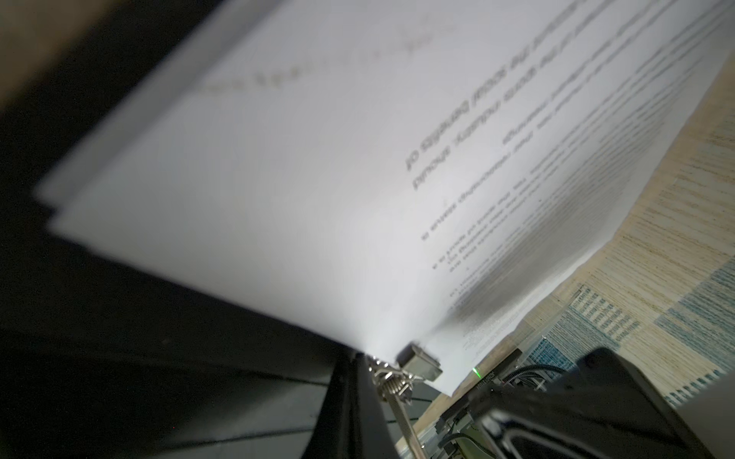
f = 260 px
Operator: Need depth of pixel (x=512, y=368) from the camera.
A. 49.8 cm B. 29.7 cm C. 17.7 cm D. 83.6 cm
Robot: A
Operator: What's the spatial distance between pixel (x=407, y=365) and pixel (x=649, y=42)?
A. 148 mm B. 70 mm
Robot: A
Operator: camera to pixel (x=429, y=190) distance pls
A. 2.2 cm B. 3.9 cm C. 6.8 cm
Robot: C
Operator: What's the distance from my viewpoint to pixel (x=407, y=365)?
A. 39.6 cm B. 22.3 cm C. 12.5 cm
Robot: C
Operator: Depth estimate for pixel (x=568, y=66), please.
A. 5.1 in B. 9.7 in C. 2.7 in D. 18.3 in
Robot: C
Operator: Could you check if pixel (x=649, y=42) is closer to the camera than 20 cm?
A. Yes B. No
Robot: A
